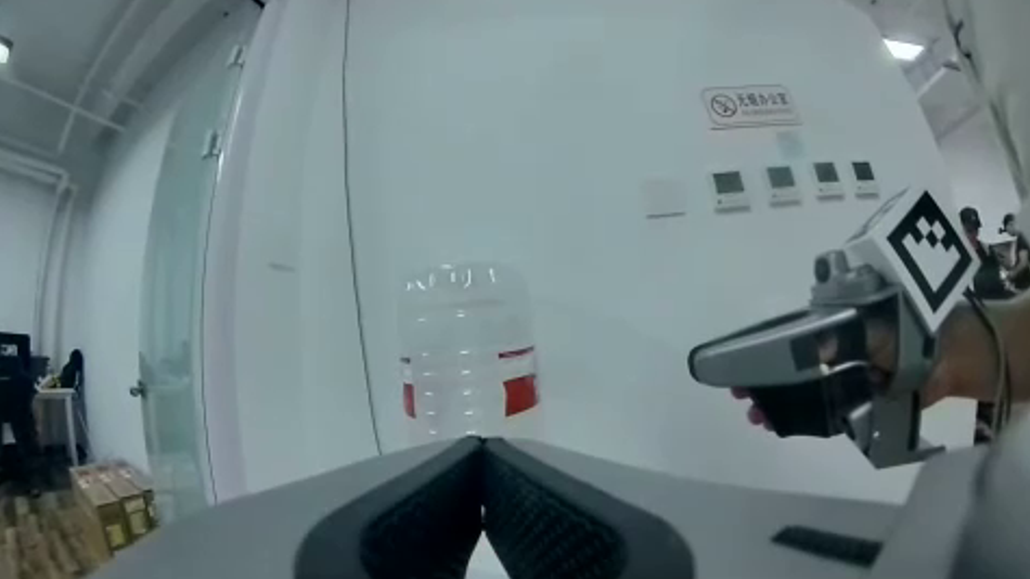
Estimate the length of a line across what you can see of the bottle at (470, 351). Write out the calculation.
Real size ≈ 22.2 cm
Endpoints: (399, 355), (533, 348)
Size in the image = √((533 − 399)² + (355 − 348)²) = 134 px
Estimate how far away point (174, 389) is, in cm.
67.8
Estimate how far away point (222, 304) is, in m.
0.689
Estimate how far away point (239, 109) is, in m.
0.758
